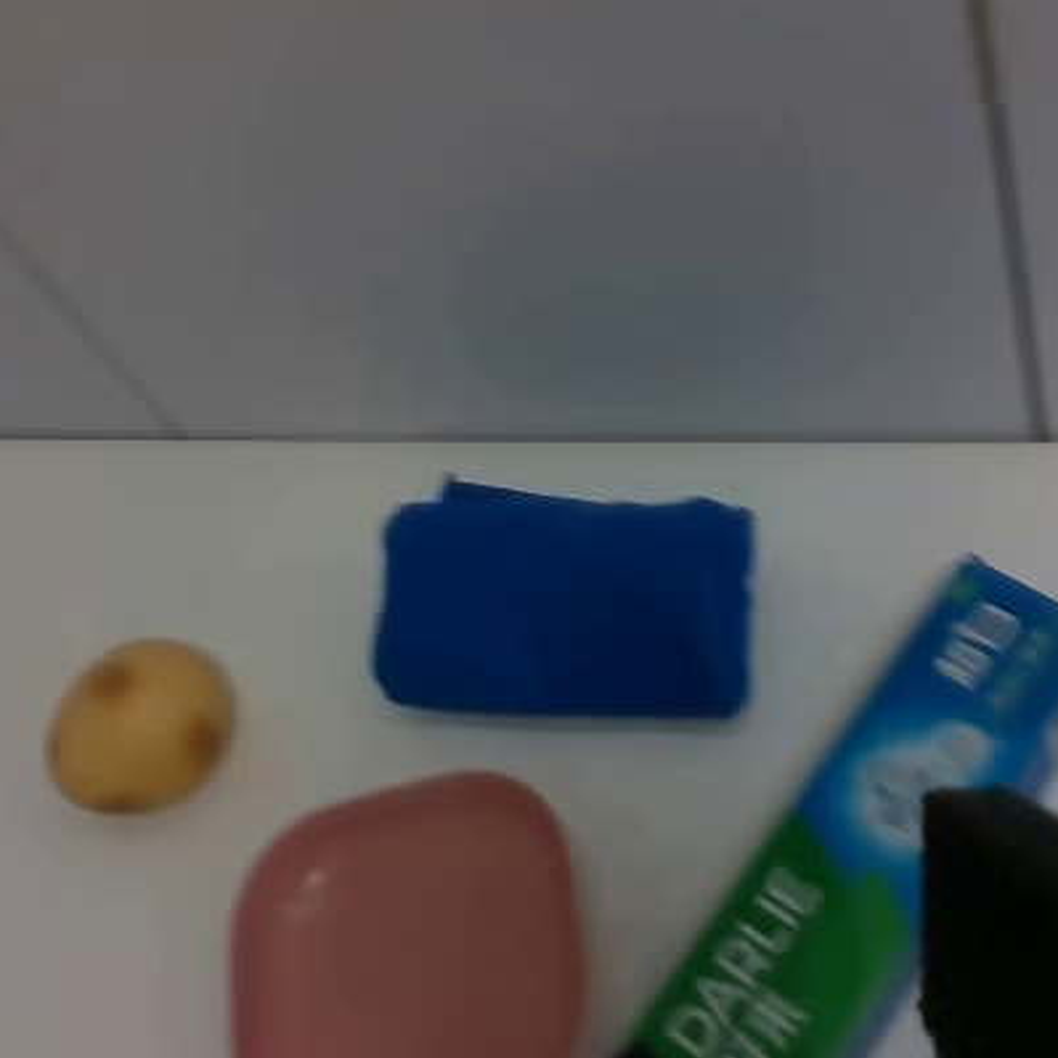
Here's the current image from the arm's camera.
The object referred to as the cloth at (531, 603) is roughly 15.0cm long.
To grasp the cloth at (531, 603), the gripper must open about 8.5cm.
